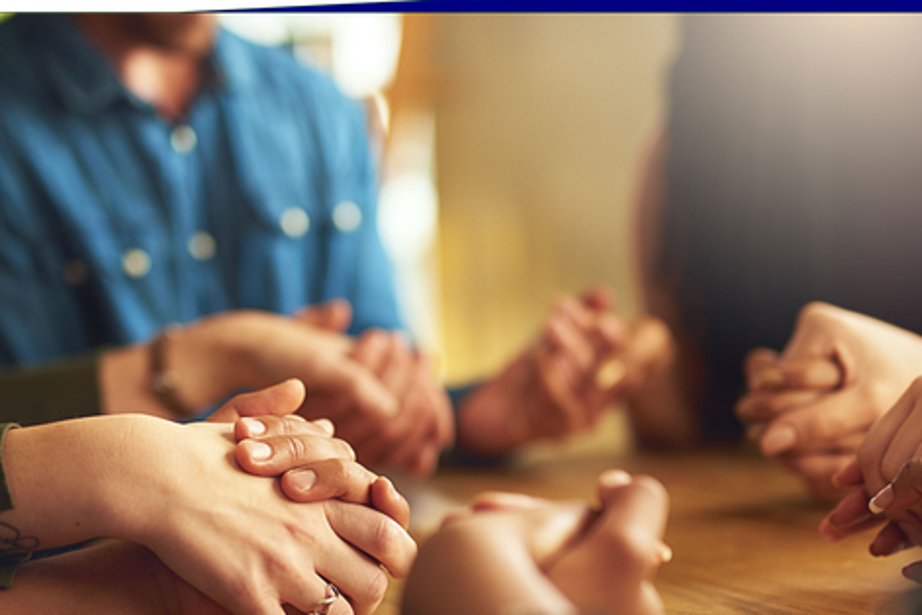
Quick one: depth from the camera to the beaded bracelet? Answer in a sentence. The camera sees the beaded bracelet at a depth of 34.4 inches.
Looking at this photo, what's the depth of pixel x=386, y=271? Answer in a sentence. The z-distance from the camera to pixel x=386, y=271 is 44.2 inches.
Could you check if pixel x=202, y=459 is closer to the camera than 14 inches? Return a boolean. False
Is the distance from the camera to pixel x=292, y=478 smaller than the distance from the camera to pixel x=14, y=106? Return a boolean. True
